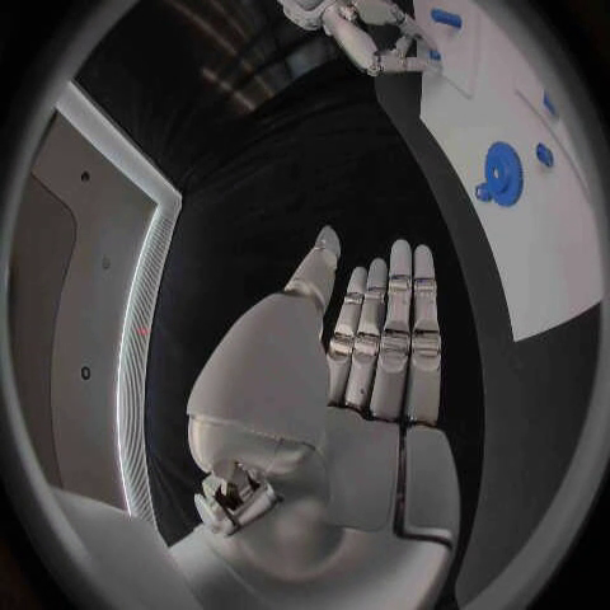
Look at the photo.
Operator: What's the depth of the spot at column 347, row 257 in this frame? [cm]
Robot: 58.4 cm
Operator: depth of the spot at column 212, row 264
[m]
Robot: 0.869 m
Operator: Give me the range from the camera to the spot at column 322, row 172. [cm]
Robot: 71.4 cm
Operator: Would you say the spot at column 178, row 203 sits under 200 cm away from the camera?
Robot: yes
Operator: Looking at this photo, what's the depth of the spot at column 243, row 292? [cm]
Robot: 73.1 cm
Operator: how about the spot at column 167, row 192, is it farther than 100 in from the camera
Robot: no
